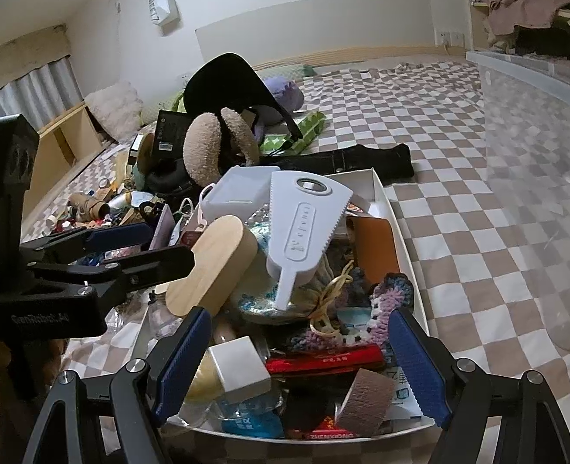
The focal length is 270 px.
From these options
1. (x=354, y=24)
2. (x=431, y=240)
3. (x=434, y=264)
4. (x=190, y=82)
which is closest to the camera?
(x=434, y=264)

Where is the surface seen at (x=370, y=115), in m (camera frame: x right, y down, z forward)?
(0.210, -0.292, 0.603)

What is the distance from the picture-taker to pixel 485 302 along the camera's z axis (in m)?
0.200

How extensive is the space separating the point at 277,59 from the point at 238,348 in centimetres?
131.8

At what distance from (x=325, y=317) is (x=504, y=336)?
0.169 meters

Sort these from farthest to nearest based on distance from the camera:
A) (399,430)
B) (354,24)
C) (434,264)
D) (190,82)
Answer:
(354,24) → (190,82) → (434,264) → (399,430)

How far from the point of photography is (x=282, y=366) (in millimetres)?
161

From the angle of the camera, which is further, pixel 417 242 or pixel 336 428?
pixel 417 242

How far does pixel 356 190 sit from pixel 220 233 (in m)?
0.219

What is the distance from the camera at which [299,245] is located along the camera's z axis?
19.1 cm

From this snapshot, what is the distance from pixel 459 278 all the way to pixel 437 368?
0.705 ft

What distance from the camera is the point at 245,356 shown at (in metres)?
0.165

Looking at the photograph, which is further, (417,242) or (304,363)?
(417,242)

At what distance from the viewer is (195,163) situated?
1.479 feet

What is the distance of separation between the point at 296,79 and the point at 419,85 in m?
0.562

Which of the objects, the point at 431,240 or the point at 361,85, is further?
the point at 361,85

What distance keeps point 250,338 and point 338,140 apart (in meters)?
0.461

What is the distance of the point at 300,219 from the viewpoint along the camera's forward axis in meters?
0.215

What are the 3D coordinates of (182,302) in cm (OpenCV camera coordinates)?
(-7.7, 5.2, 18.7)

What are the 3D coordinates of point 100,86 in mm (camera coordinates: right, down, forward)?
(-1139, -884, 1171)

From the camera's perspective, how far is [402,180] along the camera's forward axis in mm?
382

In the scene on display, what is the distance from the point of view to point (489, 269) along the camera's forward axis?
0.738 feet

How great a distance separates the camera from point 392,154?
379 mm
